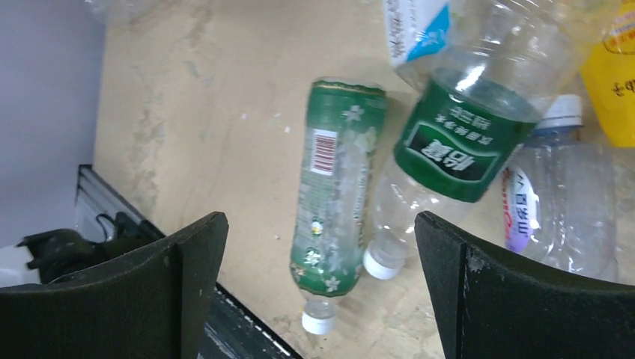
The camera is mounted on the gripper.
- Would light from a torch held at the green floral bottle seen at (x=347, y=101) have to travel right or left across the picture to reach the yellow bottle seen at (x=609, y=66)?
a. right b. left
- a. right
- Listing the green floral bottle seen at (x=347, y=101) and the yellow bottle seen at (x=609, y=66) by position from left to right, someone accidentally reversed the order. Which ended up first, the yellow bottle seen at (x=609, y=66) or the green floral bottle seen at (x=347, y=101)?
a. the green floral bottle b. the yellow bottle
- b. the yellow bottle
